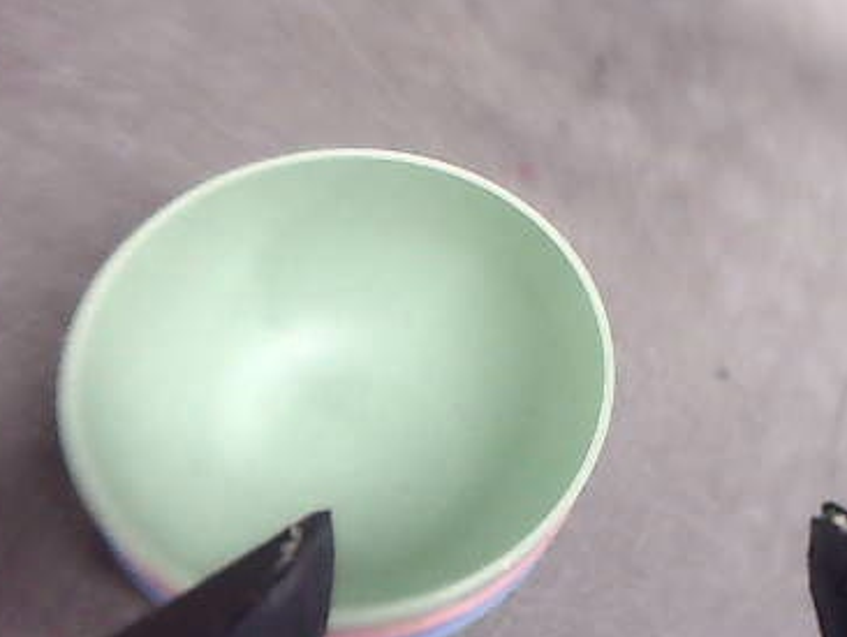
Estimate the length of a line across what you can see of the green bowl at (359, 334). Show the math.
Real span: about 15.1 cm
Edges: (76, 320), (600, 446)
Apparent span = sqrt((600 - 76)^2 + (446 - 320)^2) = 539 px
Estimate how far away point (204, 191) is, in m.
0.323
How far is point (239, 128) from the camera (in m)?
0.474
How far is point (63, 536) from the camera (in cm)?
36.7
